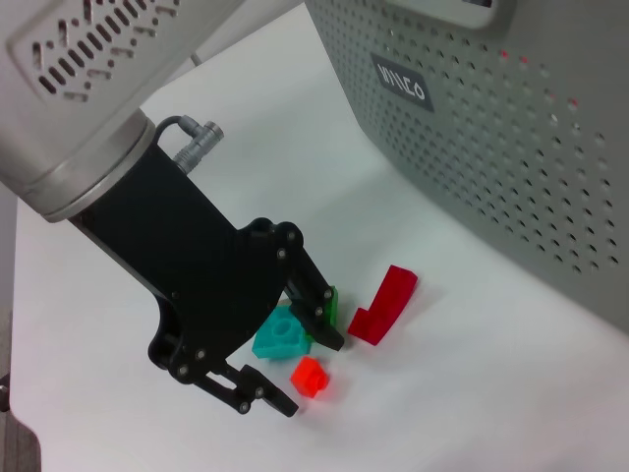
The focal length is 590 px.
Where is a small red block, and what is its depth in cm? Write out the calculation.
Position in the image: (310, 376)
Endpoints: (297, 366), (322, 391)
Size in pixels = √((322 − 297)² + (391 − 366)²) = 35 px
Real size ≈ 1.9 cm
Depth = focal length × real size / size in pixels = 590 × 1.9 / 35 = 32.0 cm
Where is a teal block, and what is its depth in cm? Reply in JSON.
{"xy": [282, 334], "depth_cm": 34.0}
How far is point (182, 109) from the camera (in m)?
0.638
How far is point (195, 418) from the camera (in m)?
0.345
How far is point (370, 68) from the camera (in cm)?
33.7
